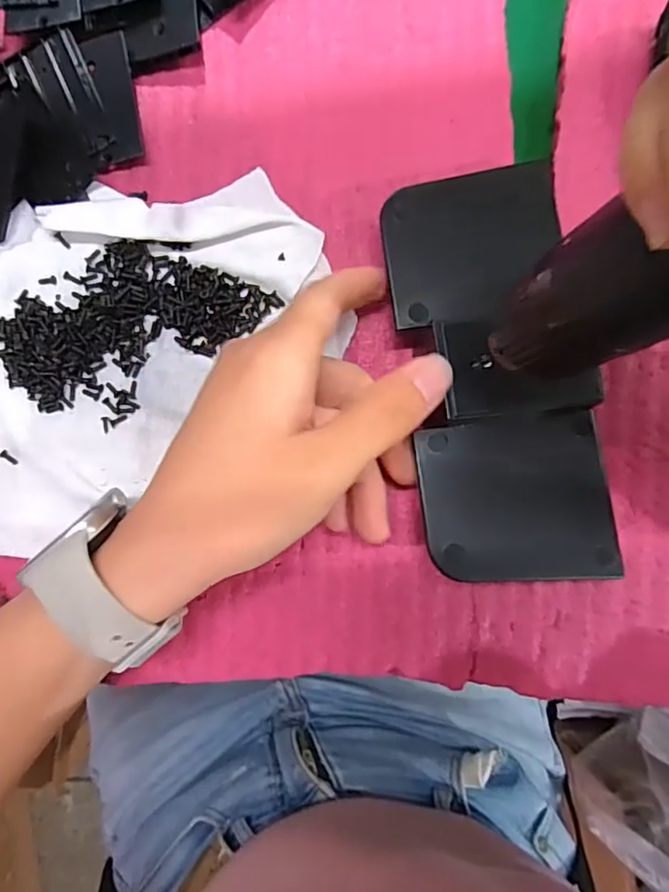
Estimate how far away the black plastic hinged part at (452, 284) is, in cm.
21.8
